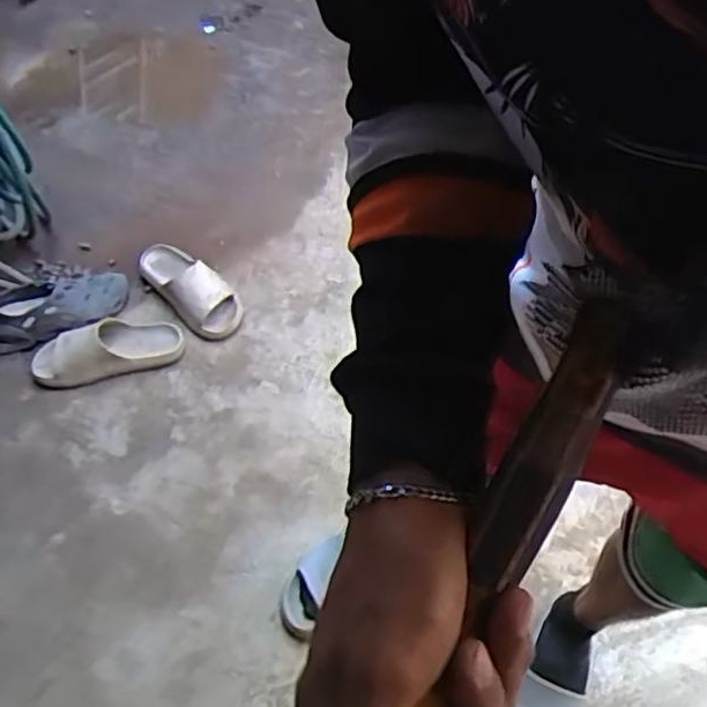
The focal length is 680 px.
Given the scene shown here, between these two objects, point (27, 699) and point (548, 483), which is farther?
point (27, 699)

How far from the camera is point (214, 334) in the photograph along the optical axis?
1443 mm

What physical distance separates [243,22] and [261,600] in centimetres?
206.5

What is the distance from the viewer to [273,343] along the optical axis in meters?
1.438

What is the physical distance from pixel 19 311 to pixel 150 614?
675 millimetres

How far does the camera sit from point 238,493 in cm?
123.6

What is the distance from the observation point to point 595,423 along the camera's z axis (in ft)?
0.915

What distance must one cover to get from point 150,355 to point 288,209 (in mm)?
559

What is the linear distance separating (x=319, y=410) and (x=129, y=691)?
1.765 feet

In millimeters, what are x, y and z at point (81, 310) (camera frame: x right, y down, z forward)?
(-582, -93, 1475)

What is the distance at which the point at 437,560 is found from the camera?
241 mm

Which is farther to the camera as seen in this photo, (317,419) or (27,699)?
(317,419)

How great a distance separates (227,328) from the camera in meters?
1.461

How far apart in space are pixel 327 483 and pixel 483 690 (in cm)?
96.8

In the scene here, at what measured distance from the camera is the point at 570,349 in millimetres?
291

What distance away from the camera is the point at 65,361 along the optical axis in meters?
1.348

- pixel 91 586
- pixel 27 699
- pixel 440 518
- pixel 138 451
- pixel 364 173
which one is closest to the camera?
pixel 440 518

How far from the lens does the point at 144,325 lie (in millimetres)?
1462

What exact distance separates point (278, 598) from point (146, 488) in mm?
325

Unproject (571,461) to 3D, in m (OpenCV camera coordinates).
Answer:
(0.088, 0.044, 0.271)

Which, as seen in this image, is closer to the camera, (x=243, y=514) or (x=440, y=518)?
(x=440, y=518)

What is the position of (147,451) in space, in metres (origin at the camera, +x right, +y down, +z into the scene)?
(-0.389, 0.184, 1.300)

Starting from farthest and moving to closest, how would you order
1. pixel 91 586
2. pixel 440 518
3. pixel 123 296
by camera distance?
pixel 123 296 > pixel 91 586 > pixel 440 518
